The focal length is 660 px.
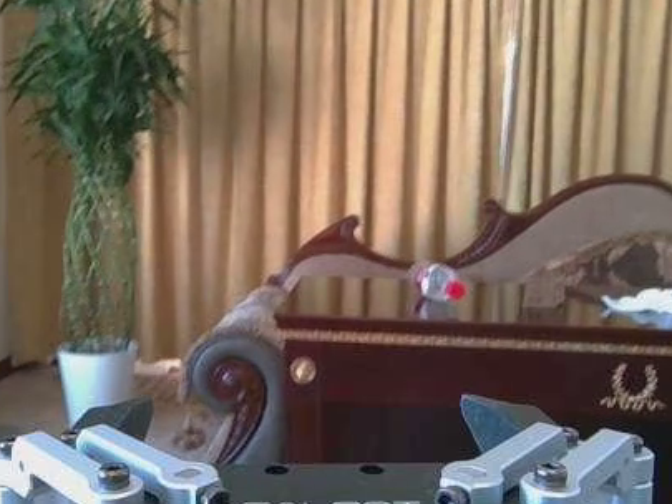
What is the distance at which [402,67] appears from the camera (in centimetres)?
312.1

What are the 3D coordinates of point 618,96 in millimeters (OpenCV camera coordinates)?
(1306, -723, 3156)

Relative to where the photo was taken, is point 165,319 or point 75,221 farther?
point 165,319

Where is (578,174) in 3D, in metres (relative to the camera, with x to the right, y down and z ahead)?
(1.140, -0.365, 3.195)

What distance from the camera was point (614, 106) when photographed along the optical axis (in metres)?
3.147

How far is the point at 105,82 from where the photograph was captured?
2430mm

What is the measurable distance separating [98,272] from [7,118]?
1221mm

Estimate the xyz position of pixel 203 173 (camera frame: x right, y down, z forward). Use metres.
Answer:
(-0.663, -0.393, 3.213)

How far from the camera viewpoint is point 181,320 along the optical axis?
10.713 ft

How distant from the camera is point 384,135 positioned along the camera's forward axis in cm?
315.5

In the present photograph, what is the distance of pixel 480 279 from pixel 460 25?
1279 millimetres

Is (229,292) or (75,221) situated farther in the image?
(229,292)

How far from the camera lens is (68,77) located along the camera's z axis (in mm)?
2386

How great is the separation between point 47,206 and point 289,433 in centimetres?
256.9

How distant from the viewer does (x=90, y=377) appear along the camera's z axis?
98.82 inches

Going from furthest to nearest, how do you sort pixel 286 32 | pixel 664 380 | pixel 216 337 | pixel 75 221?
pixel 286 32, pixel 75 221, pixel 216 337, pixel 664 380

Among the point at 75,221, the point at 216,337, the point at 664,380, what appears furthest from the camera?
the point at 75,221

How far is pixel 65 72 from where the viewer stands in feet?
7.834

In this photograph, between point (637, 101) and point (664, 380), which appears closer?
point (664, 380)

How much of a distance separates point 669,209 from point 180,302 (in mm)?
2197

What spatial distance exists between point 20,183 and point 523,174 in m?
2.491

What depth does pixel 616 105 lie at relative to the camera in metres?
3.153

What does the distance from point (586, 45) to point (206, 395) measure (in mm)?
2433
